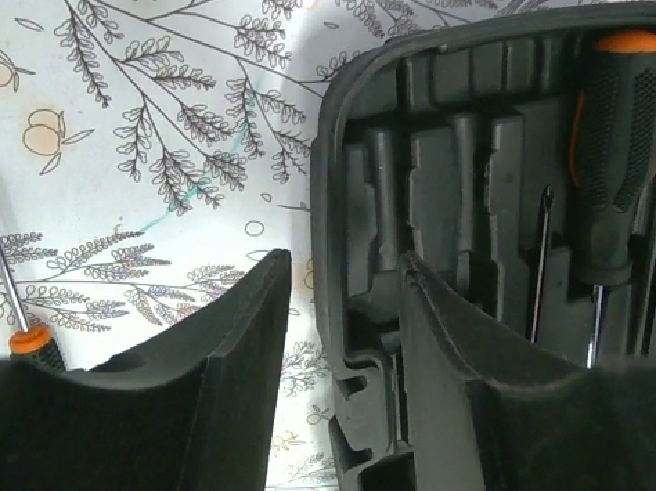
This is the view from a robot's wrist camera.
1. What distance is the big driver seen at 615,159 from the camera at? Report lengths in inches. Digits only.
7.4
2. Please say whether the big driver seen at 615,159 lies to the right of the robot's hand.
Yes
